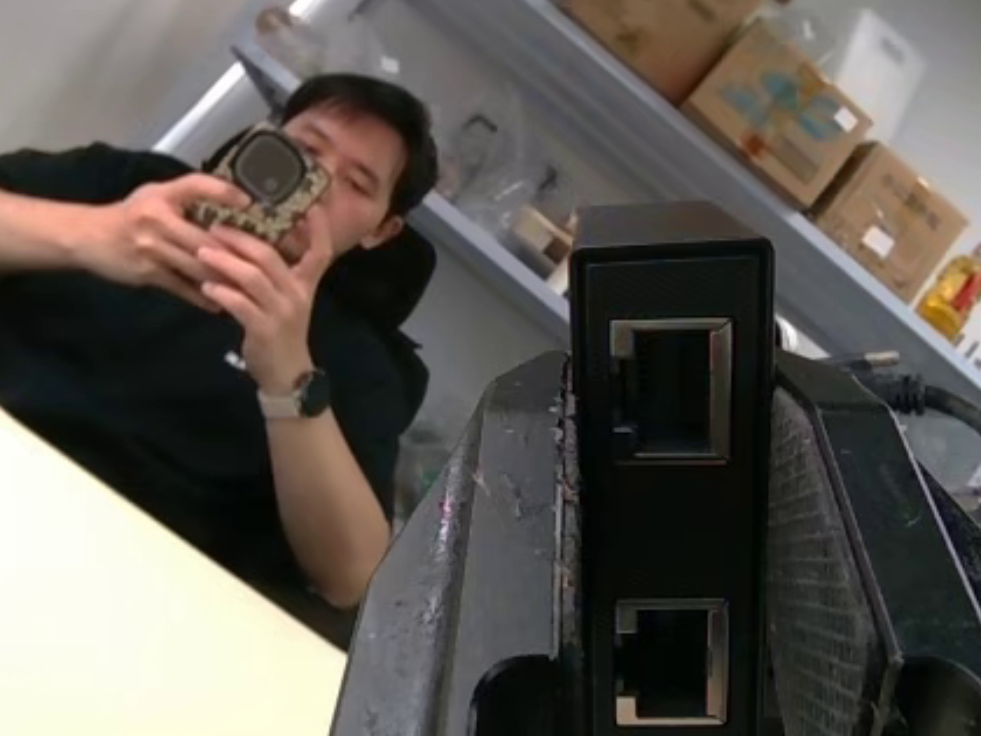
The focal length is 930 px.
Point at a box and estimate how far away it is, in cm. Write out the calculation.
Location: (767, 106)
Opposite edges: (719, 61), (843, 164)
Apparent size = √((843 − 719)² + (164 − 61)²) = 161 px
Physical size ≈ 25.9 cm
Distance from the camera = focal length × physical size / apparent size = 930 × 25.9 / 161 = 149.6 cm
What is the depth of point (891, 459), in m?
0.074
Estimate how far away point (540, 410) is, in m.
0.085
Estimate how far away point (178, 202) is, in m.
0.741
